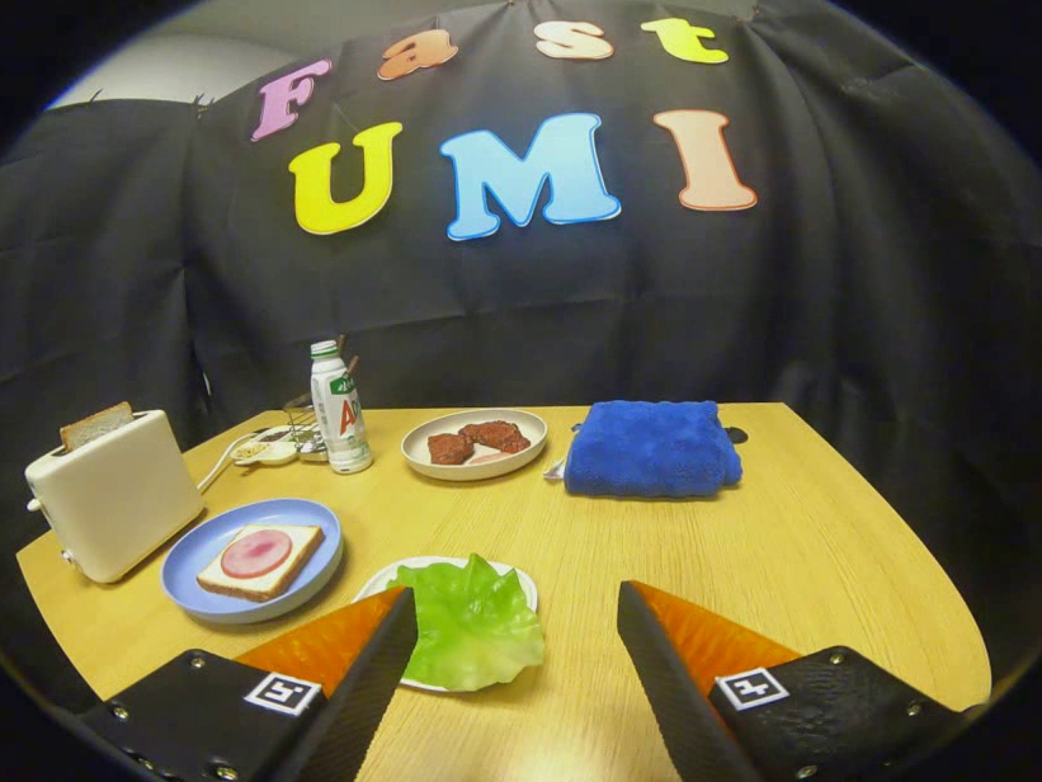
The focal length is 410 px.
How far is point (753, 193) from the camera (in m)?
0.580
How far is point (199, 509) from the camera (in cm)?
40.6
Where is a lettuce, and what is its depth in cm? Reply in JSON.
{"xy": [477, 648], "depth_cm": 19.9}
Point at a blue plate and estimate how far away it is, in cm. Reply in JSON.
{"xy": [206, 536], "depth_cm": 33.7}
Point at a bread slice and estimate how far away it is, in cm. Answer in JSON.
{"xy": [263, 587], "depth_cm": 27.0}
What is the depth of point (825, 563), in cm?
25.1
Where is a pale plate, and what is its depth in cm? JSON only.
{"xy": [477, 470], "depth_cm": 48.6}
